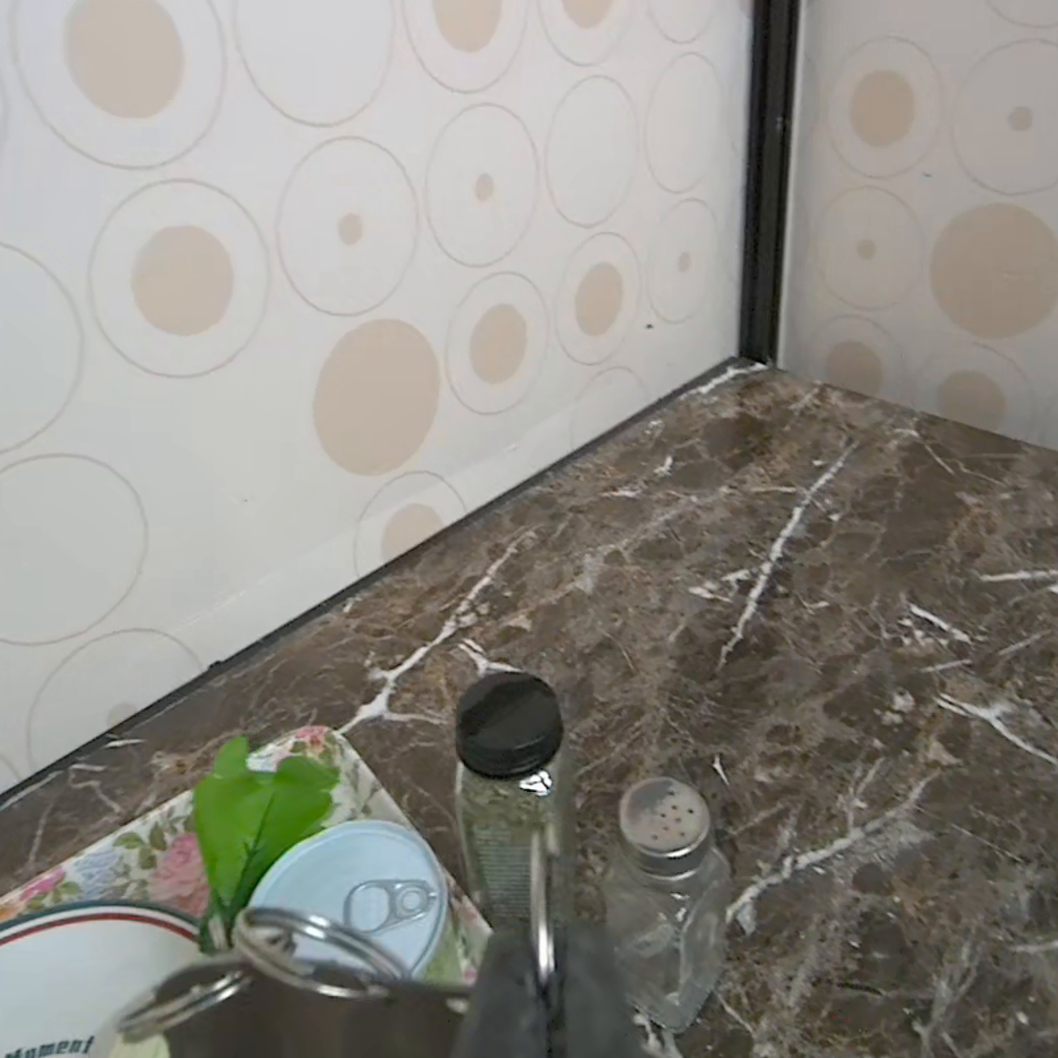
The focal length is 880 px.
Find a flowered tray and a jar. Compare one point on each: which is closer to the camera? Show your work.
Flowered tray: pixel (142, 866), depth ≈ 41.8 cm
Jar: pixel (511, 741), depth ≈ 33.4 cm
Depths: 33.4 < 41.8
Closer: jar
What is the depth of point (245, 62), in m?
0.486
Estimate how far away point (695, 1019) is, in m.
0.348
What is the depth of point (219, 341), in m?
0.525
